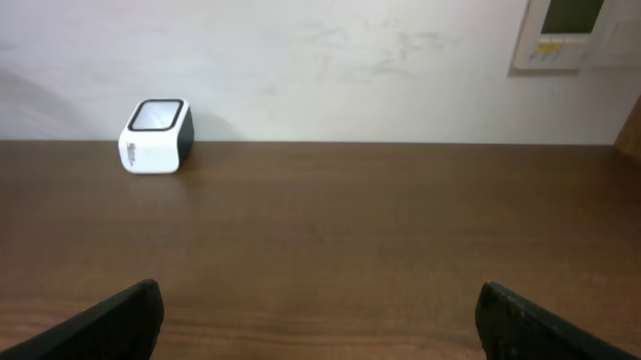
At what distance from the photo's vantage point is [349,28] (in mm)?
531

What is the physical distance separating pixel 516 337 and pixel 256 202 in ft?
1.275

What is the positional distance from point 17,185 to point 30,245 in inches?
7.17

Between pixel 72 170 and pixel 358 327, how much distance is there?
0.520 m

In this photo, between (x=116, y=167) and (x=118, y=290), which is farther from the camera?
(x=116, y=167)

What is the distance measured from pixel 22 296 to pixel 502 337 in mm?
399

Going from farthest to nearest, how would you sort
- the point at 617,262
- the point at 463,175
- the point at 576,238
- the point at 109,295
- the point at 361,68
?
the point at 361,68 → the point at 463,175 → the point at 576,238 → the point at 617,262 → the point at 109,295

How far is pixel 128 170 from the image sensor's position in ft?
1.663

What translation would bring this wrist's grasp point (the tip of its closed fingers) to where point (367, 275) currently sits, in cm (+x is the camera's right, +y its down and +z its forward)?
(5.0, 6.2, 23.2)

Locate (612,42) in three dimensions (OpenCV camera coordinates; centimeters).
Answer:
(47.4, -22.0, 51.9)

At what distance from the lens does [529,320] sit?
72mm

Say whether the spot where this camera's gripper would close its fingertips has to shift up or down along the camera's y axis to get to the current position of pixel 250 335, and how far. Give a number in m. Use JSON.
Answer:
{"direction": "down", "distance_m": 0.095}

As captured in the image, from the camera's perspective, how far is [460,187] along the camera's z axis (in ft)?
1.573

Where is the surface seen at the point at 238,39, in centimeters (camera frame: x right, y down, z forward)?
(-13.3, -23.6, 54.6)

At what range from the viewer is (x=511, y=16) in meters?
0.512

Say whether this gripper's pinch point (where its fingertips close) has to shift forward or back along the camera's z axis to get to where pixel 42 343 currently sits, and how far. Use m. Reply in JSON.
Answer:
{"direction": "back", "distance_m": 0.035}

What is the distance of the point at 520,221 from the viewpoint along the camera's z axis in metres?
0.408

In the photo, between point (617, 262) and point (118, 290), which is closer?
point (118, 290)

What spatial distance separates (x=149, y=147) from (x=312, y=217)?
278 mm

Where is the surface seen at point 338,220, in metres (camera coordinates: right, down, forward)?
(0.026, 0.052, 0.409)

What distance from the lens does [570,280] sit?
322 mm

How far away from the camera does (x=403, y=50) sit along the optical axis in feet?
1.790

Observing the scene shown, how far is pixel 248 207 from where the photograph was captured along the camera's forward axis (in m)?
0.433

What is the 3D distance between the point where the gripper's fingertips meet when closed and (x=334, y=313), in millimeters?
211

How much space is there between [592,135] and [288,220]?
61.2cm

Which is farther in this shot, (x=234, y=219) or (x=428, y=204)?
(x=428, y=204)

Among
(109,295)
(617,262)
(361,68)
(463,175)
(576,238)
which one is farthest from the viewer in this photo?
(361,68)
